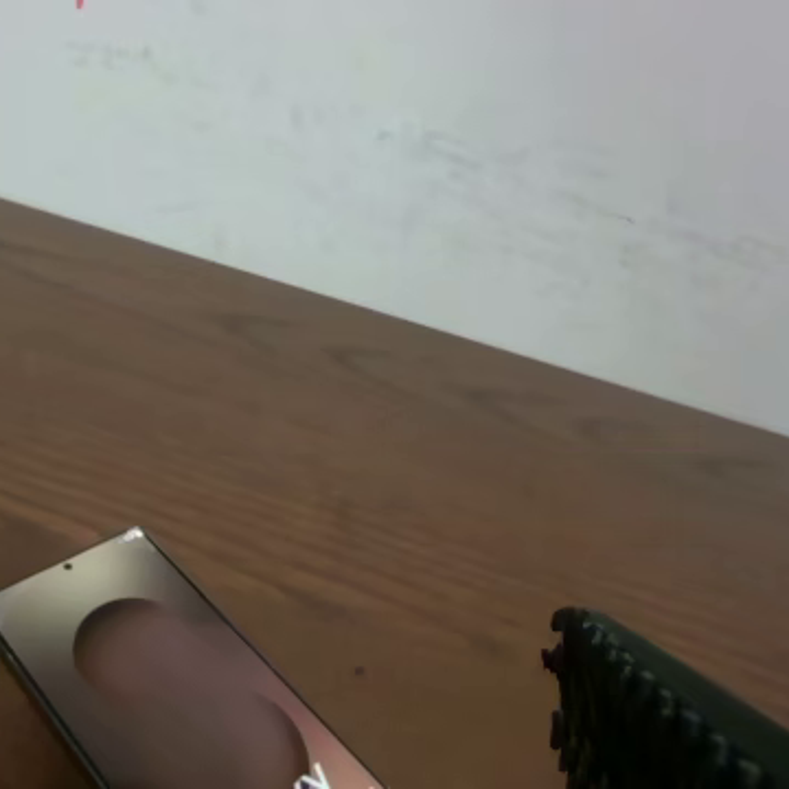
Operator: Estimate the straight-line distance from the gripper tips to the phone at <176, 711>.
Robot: 17.8 centimetres.
